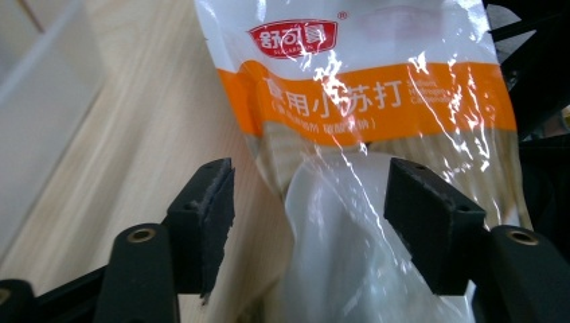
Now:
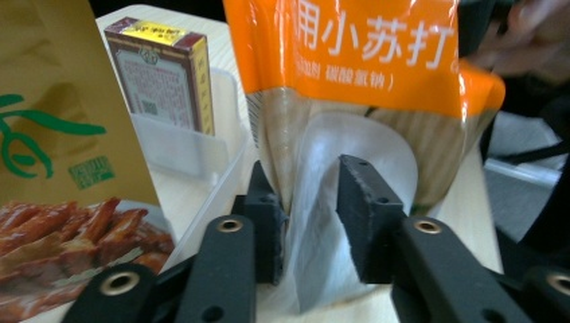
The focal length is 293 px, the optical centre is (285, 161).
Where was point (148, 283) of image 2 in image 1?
on the gripper
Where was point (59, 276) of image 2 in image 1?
out of view
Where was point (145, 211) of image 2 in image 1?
out of view
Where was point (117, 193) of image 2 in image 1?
out of view
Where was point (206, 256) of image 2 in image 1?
on the gripper
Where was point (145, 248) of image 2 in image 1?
out of view
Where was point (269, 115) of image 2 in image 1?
moved
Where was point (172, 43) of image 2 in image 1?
out of view
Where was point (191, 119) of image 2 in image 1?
out of view
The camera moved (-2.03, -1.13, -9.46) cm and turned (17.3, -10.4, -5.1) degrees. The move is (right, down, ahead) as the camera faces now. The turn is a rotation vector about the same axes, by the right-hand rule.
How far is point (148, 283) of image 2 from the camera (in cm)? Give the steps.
In image 1: it moves with the camera, so can't triangulate
Depth by eye: about 5.8 cm
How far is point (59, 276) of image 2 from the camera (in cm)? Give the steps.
In image 1: out of view, so can't triangulate
Depth by eye: about 16.0 cm
